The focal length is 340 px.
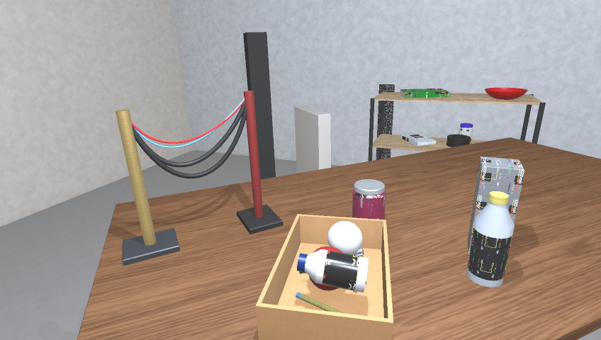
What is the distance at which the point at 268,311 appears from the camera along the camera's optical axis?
0.502m

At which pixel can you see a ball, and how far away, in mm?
(345, 237), 658 mm

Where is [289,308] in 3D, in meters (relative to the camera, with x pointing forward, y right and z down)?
(0.496, -0.016, 0.205)

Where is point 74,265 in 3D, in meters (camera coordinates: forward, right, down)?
(2.250, -1.517, 0.643)

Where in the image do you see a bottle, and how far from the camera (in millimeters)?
(335,269), 541 millimeters

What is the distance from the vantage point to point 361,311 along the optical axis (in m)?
0.583

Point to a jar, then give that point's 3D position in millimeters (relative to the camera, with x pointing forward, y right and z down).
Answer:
(368, 200), at (813, 166, 73)

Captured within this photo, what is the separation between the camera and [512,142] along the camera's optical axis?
60.95 inches

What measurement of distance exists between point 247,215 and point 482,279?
0.567m

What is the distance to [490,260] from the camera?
61.7cm

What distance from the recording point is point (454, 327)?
21.53 inches

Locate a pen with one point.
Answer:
[316,303]

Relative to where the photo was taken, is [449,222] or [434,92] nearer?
[449,222]

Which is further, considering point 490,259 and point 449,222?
point 449,222

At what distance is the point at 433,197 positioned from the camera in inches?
39.83

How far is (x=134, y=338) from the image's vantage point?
54.8cm

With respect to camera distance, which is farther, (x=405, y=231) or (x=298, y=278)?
(x=405, y=231)

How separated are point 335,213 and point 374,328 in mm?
475

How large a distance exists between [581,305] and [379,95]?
1.451m

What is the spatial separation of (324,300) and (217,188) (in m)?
0.642

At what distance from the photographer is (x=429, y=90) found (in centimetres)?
182.3
